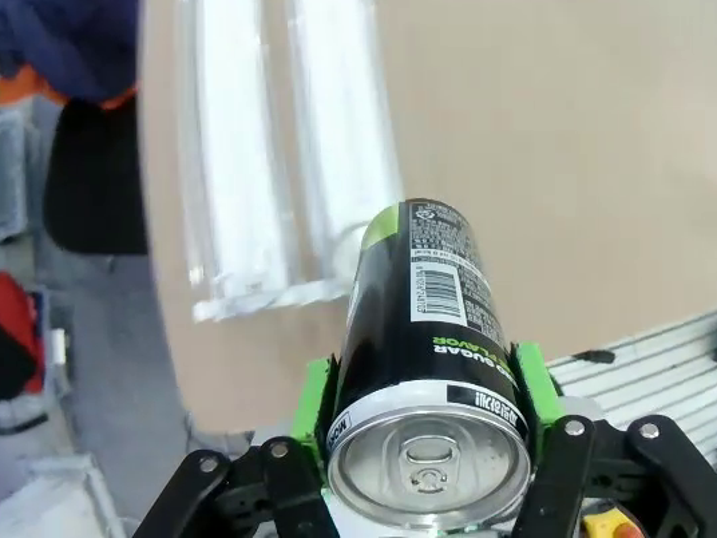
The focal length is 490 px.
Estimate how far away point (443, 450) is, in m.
0.10
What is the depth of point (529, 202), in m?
0.50
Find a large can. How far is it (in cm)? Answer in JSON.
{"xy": [427, 451], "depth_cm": 10.3}
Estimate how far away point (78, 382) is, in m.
1.27
